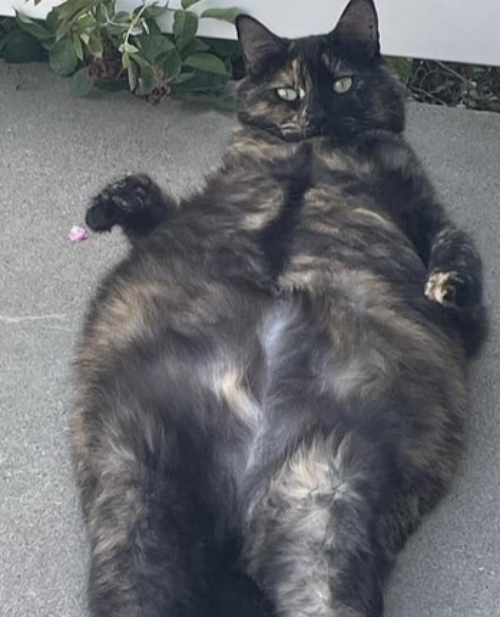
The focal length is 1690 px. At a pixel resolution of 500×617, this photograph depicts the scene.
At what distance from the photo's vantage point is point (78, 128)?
11.9 feet

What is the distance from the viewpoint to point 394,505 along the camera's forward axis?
93.2 inches

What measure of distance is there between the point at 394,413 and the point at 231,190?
0.64 m

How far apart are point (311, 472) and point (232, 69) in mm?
1694

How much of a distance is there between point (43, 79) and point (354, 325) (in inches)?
61.1

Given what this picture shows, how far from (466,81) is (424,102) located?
0.18 metres

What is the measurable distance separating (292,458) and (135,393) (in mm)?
260

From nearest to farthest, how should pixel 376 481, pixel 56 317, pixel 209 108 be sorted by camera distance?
pixel 376 481, pixel 56 317, pixel 209 108

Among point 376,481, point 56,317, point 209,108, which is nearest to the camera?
point 376,481

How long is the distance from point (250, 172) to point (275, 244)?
312 millimetres

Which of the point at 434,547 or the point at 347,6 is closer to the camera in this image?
the point at 434,547

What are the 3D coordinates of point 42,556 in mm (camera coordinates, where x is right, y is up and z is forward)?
(-301, -358, 2443)

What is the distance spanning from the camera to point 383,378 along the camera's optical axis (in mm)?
2443

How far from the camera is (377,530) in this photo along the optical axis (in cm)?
229

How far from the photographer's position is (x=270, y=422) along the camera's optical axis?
7.79ft

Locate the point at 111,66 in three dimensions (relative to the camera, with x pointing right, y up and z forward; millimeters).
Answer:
(-295, 513, 3589)

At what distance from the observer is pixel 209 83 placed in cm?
370

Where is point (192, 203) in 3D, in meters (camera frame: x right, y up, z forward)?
(-0.10, 0.18, 2.88)

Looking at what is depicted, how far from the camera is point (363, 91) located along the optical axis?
300cm

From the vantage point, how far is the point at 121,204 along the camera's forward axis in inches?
112

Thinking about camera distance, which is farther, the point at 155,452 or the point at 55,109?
the point at 55,109

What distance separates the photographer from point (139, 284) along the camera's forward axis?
8.68 ft
